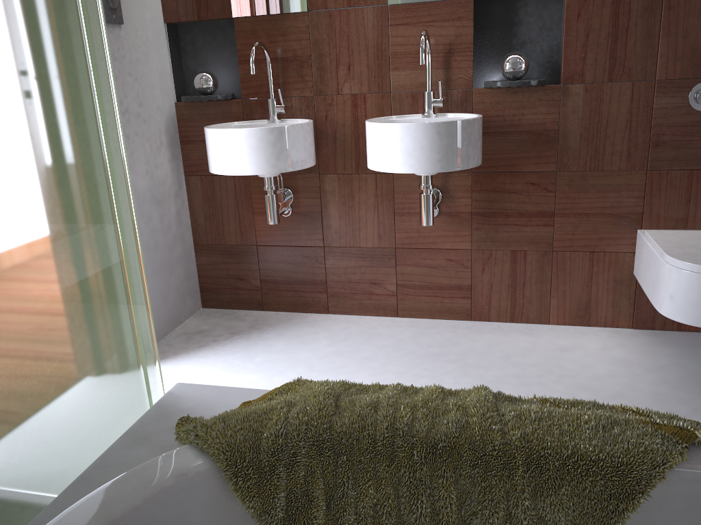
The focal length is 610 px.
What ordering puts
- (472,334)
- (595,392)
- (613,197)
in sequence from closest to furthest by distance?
(595,392)
(613,197)
(472,334)

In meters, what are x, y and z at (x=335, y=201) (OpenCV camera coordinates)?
(-0.07, -0.26, 2.57)

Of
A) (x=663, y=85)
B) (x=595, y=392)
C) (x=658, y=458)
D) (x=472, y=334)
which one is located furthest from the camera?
(x=472, y=334)

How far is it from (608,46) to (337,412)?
5.91 ft

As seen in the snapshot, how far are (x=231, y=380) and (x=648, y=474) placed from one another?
1594 millimetres

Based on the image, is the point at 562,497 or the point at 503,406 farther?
the point at 503,406

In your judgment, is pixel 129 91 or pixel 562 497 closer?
pixel 562 497

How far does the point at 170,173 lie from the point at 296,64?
0.71m

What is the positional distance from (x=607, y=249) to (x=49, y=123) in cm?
206

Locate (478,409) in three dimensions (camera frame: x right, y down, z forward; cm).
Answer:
(20, 23, 94)

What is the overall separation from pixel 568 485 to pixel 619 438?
0.10 metres

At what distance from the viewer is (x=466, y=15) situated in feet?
7.30

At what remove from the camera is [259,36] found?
2.44m

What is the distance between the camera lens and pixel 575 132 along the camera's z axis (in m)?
2.25

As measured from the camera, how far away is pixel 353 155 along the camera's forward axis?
2.49 metres

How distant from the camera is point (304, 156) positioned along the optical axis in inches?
88.8

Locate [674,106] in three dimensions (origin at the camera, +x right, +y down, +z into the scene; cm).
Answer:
(115, -55, 215)

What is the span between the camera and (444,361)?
7.34 feet

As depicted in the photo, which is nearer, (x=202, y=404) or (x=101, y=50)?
(x=101, y=50)

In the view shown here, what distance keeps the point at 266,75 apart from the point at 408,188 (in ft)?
2.43

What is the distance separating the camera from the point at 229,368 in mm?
2279

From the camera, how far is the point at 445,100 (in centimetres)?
233

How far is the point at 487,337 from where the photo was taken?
2.42m
